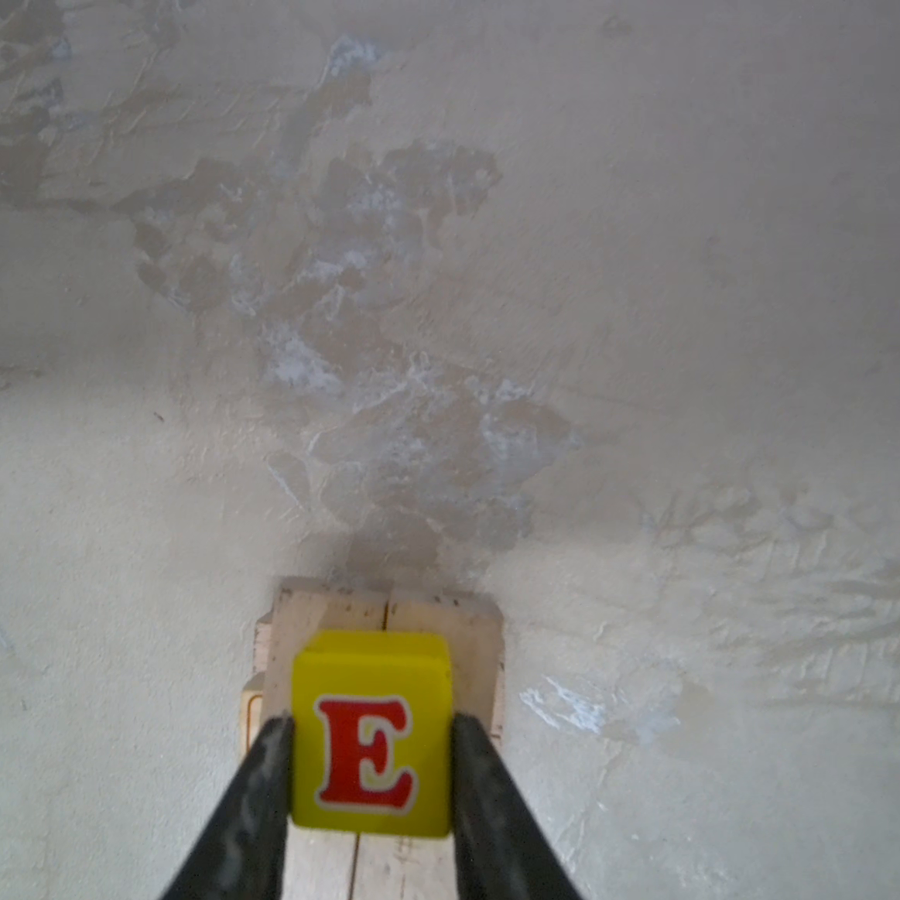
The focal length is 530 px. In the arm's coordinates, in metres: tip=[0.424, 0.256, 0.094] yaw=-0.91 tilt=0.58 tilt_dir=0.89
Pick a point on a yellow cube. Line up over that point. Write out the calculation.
Yellow cube: at (368, 727)
Going straight down, the gripper lands at: (366, 755)
Error right in the image ≈ 0.002 m
Error up in the image ≈ 0.007 m
Image right, in the arm's axes = (cos(yaw), sin(yaw)) = (cos(-0.91), sin(-0.91)) = (0.614, -0.790)
Image up, in the arm's axes = (-sin(yaw), cos(yaw)) = (0.790, 0.614)
Move = error right × image right + error up × image up = 0.002 × (0.614, -0.790) + 0.007 × (0.790, 0.614) = (0.007, 0.003) m
New position = tip + move = (0.424, 0.256) + (0.007, 0.003) = (0.431, 0.259) m
Distance to move = √(0.007² + 0.003²) = 0.008 m
Lined up before the move (within 0.02 m)? 0.008 < 0.02, so yes
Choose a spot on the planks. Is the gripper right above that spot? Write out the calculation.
Planks: at (475, 642)
Going straight down, the gripper lands at: (366, 755)
Error right in the image ≈ 0.021 m
Error up in the image ≈ 0.015 m
Image right, in the arm's axes = (cos(yaw), sin(yaw)) = (cos(-0.91), sin(-0.91)) = (0.614, -0.790)
Image up, in the arm's axes = (-sin(yaw), cos(yaw)) = (0.790, 0.614)
Move = error right × image right + error up × image up = 0.021 × (0.614, -0.790) + 0.015 × (0.790, 0.614) = (0.025, -0.007) m
New position = tip + move = (0.424, 0.256) + (0.025, -0.007) = (0.449, 0.249) m
Distance to move = √(0.025² + (-0.007)²) = 0.026 m
Lined up (within 0.02 m)? 0.026 ≥ 0.02, so no
